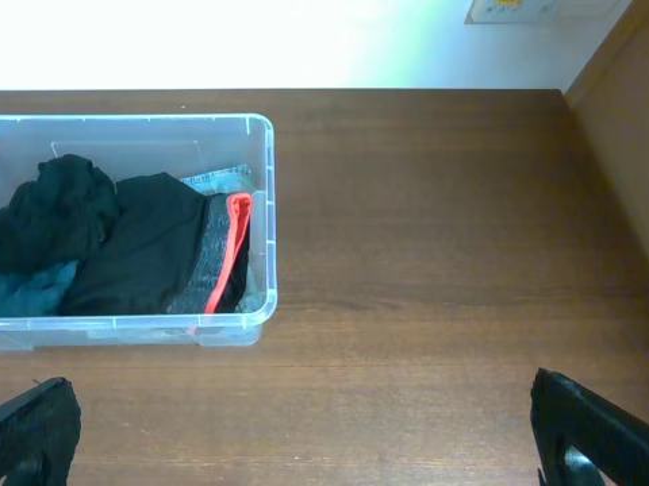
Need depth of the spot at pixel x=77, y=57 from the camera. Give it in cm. 68.2cm
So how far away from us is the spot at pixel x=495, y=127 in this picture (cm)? 78.4cm
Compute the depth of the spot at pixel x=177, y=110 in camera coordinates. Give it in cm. 73.1cm
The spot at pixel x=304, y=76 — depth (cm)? 76.9cm
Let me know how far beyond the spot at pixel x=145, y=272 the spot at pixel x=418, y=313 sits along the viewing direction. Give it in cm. 11.2cm
